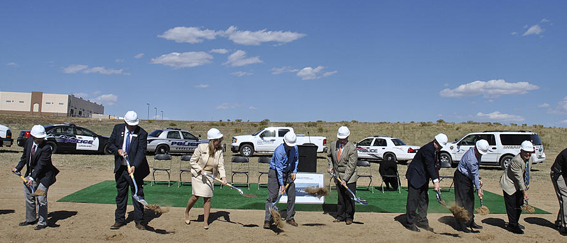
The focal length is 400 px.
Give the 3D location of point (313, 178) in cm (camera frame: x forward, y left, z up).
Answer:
(896, -67, -127)

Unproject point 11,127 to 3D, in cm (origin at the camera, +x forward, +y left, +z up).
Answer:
(3687, 2464, -54)

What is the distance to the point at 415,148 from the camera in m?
19.9

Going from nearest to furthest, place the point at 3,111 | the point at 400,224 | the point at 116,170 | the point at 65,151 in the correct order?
the point at 116,170, the point at 400,224, the point at 65,151, the point at 3,111

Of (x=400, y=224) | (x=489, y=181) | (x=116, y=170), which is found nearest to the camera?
(x=116, y=170)

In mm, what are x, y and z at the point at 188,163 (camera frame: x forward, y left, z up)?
(18177, 4264, -1907)

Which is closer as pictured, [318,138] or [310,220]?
[310,220]

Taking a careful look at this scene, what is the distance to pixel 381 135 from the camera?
1608 inches

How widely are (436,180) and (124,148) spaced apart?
16.8 ft

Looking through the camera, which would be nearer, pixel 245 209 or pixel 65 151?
pixel 245 209

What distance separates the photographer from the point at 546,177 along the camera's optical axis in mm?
15834

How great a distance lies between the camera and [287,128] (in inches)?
829

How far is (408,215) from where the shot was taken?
718cm

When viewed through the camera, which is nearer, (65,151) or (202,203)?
(202,203)

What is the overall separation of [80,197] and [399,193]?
8047mm

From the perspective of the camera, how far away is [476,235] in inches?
274

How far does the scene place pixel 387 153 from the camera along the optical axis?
20066 millimetres

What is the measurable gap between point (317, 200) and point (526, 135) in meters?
12.9

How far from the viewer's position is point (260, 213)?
8.31 metres

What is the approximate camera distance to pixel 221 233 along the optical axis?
6.59 metres

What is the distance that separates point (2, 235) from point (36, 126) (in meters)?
1.67

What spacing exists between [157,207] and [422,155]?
178 inches

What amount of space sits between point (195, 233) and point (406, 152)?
599 inches
